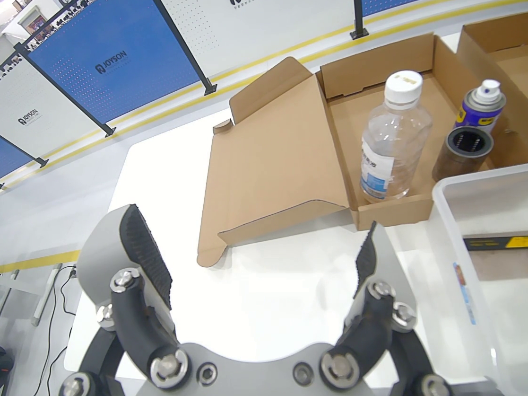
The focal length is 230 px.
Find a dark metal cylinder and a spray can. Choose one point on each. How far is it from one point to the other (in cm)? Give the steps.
Dark metal cylinder: pixel (460, 156), depth ≈ 25.9 cm
Spray can: pixel (482, 108), depth ≈ 25.1 cm
Difference across the image ≈ 6.3 cm
Depth difference = 25.9 - 25.1 = 0.8 cm
Distance = sqrt(difference across the image^2 + depth difference^2) = sqrt(6.3^2 + 0.8^2) = 6.4 cm
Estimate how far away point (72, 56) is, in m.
2.01
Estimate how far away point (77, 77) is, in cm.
218.5
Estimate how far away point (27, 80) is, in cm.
212.5
